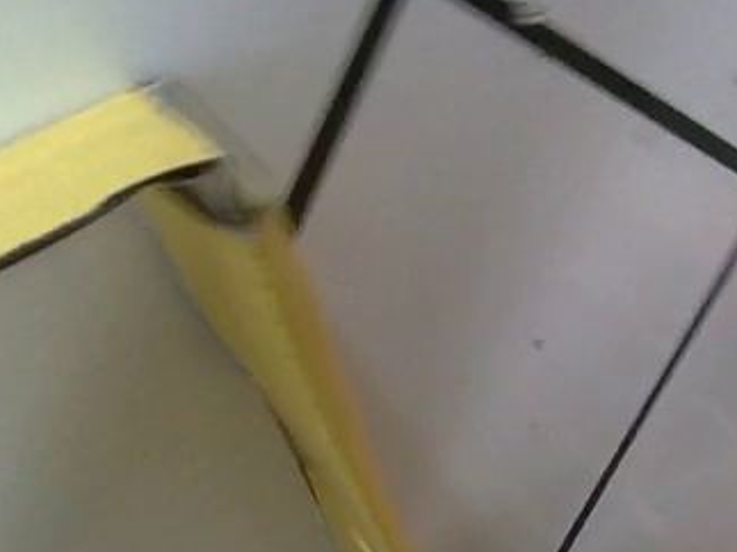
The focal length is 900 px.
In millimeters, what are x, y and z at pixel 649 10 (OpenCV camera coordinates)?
(42, -40, 134)

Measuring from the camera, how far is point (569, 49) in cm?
13.0

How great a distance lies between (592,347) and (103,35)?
103 millimetres

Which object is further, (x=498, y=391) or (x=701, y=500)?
(x=701, y=500)

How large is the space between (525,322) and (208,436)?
56 millimetres

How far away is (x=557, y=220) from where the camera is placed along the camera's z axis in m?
0.14

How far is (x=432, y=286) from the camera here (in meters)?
0.14

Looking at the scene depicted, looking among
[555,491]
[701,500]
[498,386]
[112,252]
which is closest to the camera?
[112,252]

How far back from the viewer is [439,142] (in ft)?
0.41

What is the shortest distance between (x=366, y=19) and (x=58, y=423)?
62mm

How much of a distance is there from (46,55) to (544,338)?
9.3cm

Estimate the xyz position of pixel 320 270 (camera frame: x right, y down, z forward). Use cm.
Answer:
(-0.6, -0.1, 12.5)

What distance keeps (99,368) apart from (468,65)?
61 millimetres

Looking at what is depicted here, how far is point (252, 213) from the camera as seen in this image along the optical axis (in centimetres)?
8.2

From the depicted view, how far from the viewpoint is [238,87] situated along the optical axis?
0.11 meters

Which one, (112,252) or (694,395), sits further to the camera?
(694,395)

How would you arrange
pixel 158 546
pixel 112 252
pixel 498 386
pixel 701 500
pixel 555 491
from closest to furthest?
pixel 112 252 → pixel 158 546 → pixel 498 386 → pixel 555 491 → pixel 701 500

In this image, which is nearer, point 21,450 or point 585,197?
point 21,450

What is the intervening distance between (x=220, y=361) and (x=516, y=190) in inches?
2.00

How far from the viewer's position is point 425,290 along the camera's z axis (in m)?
0.14

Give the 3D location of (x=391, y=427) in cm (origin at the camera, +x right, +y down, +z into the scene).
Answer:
(0.4, 2.5, 14.6)

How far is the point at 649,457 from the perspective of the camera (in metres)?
0.20

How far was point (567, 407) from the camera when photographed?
17.0 cm
